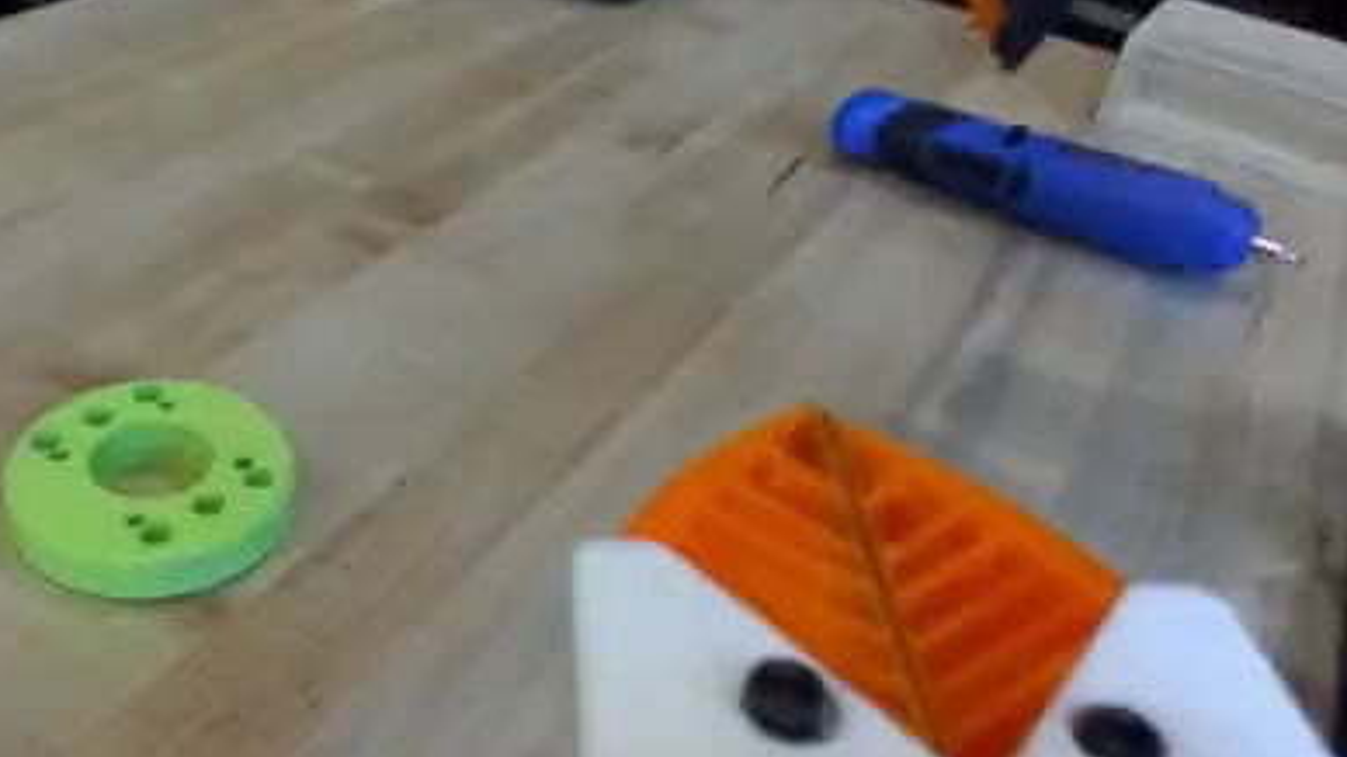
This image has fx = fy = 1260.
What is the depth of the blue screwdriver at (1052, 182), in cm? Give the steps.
True size ≈ 24.2 cm
Endpoints: (839, 112), (1294, 263)
Size in the image = sqrt((1294 - 839)^2 + (263 - 112)^2) = 479 px
Distance = focal length * true size / size in the image = 1260 * 24.2 / 479 = 63.7 cm
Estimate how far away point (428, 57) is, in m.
0.726
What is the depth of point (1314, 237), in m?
0.668
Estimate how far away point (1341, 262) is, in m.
0.645
